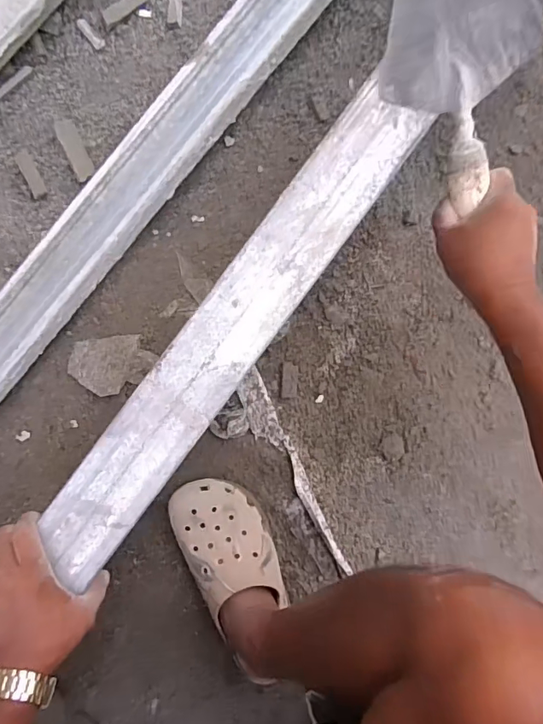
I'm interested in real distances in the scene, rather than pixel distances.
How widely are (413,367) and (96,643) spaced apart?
1.923ft

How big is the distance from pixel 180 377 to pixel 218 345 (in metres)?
0.047

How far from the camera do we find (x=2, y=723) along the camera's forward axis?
0.349 meters

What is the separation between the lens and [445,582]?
1.066ft

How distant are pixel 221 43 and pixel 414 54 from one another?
294 millimetres

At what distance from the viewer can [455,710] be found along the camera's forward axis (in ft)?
0.908

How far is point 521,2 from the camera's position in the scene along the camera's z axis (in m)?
0.414

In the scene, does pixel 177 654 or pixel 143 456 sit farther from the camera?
pixel 177 654

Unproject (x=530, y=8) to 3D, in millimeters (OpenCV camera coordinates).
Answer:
(207, -285, 416)

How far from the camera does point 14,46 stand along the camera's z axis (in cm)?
57.0

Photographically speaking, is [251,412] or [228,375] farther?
[251,412]

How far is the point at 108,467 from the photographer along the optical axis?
43.2cm

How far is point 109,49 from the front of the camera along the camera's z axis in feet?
2.107

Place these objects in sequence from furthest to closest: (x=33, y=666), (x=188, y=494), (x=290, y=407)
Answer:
(x=290, y=407) → (x=188, y=494) → (x=33, y=666)

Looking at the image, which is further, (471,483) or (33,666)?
(471,483)

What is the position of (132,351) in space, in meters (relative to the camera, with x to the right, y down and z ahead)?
(-0.193, -0.015, 0.642)

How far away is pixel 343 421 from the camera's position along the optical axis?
67.6cm

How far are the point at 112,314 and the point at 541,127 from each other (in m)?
0.643

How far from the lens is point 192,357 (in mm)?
446

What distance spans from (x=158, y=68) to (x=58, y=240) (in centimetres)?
27.8

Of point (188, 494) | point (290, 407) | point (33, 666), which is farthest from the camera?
point (290, 407)

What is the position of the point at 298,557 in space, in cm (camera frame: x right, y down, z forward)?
(3.6, 27.6, 67.3)

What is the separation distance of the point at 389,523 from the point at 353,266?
0.360m
